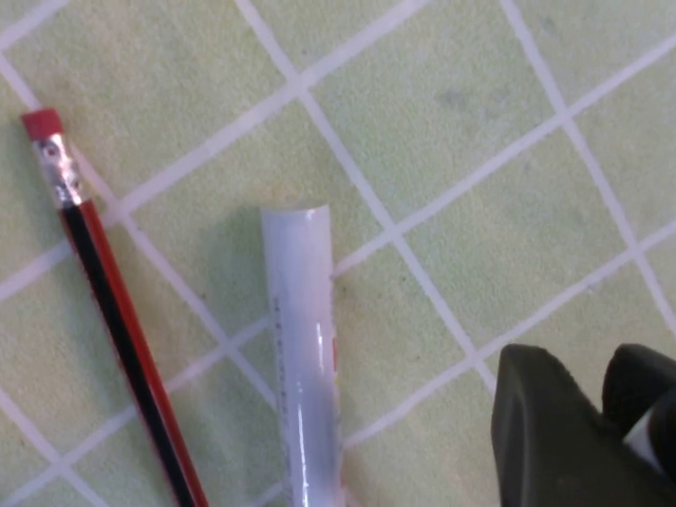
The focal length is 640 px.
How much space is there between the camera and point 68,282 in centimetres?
14.2

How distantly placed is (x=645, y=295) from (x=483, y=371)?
4.5cm

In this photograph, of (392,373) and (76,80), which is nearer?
(76,80)

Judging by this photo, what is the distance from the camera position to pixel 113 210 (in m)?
0.139

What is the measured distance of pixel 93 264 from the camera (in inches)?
5.31

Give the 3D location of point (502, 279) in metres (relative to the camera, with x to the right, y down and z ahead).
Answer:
(0.041, 0.004, 0.156)

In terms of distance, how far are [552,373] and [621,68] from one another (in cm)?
8.3

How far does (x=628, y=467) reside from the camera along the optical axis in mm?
72

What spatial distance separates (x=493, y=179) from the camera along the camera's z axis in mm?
149

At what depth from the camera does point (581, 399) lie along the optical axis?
9.1 centimetres

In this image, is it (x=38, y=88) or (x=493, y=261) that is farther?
(x=493, y=261)

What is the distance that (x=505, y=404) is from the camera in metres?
0.115

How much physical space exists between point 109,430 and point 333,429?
0.173 ft

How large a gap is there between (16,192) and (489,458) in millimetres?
130

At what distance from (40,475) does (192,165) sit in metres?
0.082

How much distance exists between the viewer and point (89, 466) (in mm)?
153

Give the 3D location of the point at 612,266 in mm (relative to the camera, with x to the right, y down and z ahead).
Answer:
(69, 1, 159)

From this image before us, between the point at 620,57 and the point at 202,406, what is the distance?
0.126m

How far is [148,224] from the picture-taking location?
0.141 m

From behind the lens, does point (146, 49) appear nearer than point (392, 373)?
Yes

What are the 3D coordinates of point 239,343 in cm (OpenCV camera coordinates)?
(-2.2, 1.9, 15.1)
